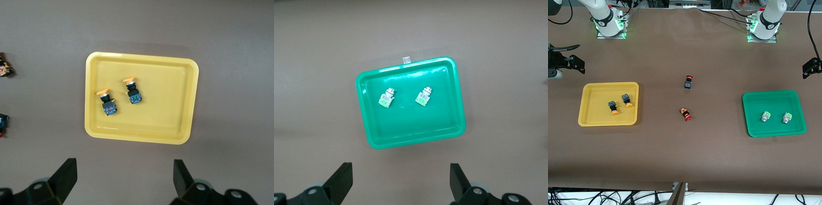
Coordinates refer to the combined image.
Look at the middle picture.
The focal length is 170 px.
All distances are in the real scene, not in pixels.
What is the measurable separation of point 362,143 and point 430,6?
518 mm

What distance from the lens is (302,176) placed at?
0.613m

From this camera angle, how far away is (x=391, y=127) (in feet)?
1.911

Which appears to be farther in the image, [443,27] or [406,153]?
[406,153]

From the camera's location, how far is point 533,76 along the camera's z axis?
54.5 cm

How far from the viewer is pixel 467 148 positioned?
0.577 m

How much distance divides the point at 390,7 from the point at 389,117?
14.42 inches

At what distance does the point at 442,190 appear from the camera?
0.596m

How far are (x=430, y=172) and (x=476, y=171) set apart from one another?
162 millimetres

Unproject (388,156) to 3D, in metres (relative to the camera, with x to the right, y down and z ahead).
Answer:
(-0.087, 0.188, 0.592)

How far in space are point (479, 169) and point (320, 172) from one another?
22.73 inches

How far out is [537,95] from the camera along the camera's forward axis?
55.0 cm

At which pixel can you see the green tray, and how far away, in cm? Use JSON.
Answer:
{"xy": [411, 128], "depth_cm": 57.9}

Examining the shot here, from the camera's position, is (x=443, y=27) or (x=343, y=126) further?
(x=343, y=126)

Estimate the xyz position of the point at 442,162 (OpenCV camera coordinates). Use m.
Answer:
(0.107, 0.206, 0.586)

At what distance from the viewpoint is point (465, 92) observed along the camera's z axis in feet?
1.835

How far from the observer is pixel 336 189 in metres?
0.119

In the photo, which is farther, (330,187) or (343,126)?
(343,126)
